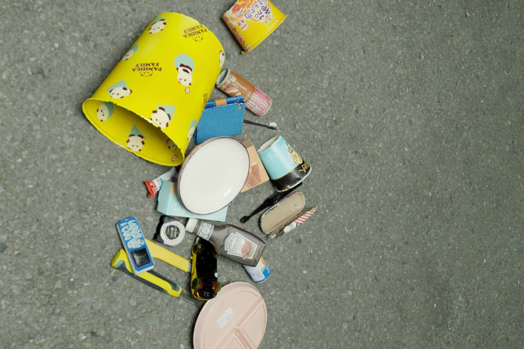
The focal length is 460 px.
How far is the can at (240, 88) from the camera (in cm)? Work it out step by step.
Edge pixels: (219, 75), (269, 109)
Actual span across the view ~ 15.3 cm
Apparent span = sqrt((269 - 219)**2 + (109 - 75)**2) = 60 px
Depth = focal length * actual span / apparent span = 460 * 15.3 / 60 = 117.3 cm
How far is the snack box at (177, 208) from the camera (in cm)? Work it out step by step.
Edge pixels: (158, 194), (226, 217)
Actual span across the view ~ 16.9 cm
Apparent span = sqrt((226 - 158)**2 + (217 - 194)**2) = 72 px
Depth = focal length * actual span / apparent span = 460 * 16.9 / 72 = 108.0 cm
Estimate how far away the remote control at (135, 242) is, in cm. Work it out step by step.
Edge pixels: (125, 218), (145, 272)
Actual span across the view ~ 12.8 cm
Apparent span = sqrt((145 - 125)**2 + (272 - 218)**2) = 58 px
Depth = focal length * actual span / apparent span = 460 * 12.8 / 58 = 101.5 cm
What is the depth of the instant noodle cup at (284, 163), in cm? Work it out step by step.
Edge pixels: (265, 142), (297, 184)
Actual span across the view ~ 13.8 cm
Apparent span = sqrt((297 - 265)**2 + (184 - 142)**2) = 53 px
Depth = focal length * actual span / apparent span = 460 * 13.8 / 53 = 119.8 cm
